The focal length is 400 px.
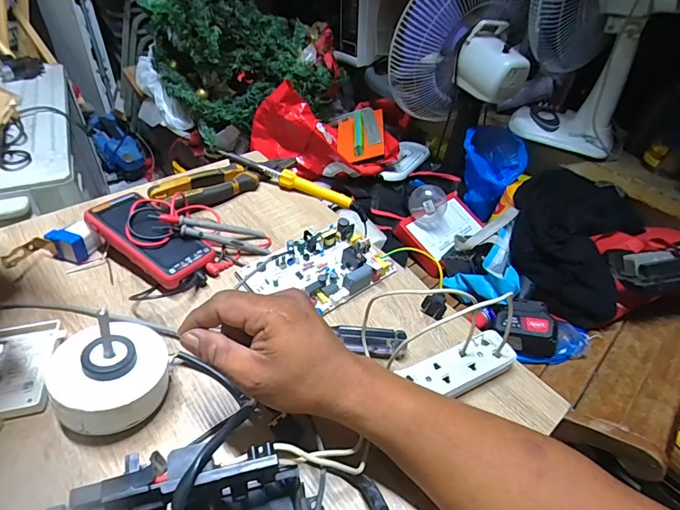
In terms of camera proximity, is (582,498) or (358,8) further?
(358,8)

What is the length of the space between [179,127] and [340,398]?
126.0 centimetres

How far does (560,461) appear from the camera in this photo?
0.958 feet

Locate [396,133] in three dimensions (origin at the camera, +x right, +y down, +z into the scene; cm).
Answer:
(17.4, -37.4, 122.4)

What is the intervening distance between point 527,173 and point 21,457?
1.123m

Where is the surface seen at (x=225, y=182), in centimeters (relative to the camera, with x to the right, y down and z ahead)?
(-17.1, -10.8, 59.2)

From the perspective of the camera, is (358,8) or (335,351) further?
(358,8)

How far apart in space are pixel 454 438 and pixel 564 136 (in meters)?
0.953

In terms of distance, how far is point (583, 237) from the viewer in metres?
0.872

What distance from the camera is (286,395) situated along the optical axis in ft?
0.925

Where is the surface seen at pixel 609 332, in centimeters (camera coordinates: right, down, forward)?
(57.5, 16.6, 84.8)

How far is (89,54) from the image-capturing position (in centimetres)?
161.7

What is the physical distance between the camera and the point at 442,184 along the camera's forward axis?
3.737 ft

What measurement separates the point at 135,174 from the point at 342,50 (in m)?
1.069

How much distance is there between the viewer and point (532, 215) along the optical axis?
0.899 m

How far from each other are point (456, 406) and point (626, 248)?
0.715 metres

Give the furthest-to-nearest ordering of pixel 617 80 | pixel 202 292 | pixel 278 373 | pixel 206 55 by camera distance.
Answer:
pixel 206 55
pixel 617 80
pixel 202 292
pixel 278 373

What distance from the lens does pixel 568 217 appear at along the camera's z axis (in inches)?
35.19

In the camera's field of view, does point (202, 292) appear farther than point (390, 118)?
No

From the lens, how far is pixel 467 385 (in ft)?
1.298

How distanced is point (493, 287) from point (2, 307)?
802 mm

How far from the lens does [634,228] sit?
2.934 feet

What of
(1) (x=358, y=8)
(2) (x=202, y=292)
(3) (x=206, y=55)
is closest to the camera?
(2) (x=202, y=292)
